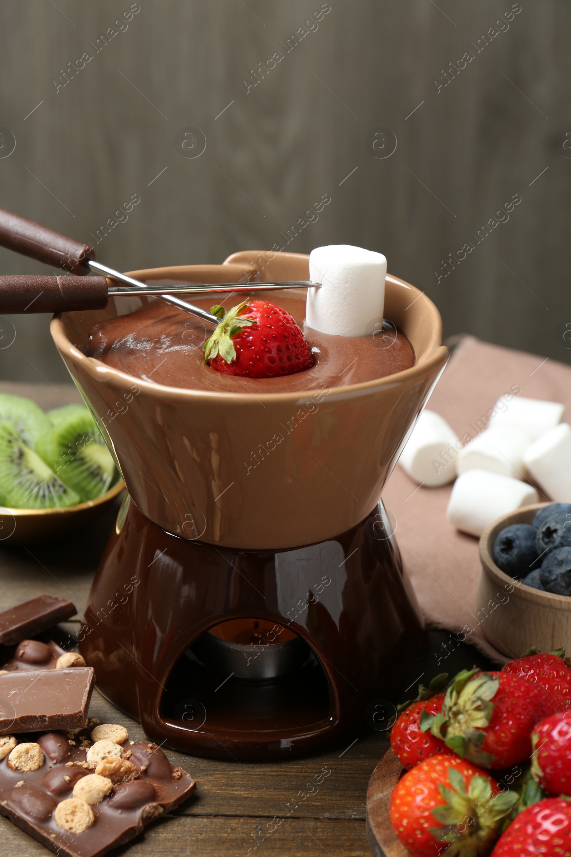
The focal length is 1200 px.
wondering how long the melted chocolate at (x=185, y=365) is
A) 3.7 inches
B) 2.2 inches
A) 3.7 inches
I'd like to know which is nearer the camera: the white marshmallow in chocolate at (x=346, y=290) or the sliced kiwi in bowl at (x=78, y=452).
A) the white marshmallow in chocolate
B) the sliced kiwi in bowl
A) the white marshmallow in chocolate
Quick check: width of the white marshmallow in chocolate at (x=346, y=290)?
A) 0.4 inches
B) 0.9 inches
B) 0.9 inches
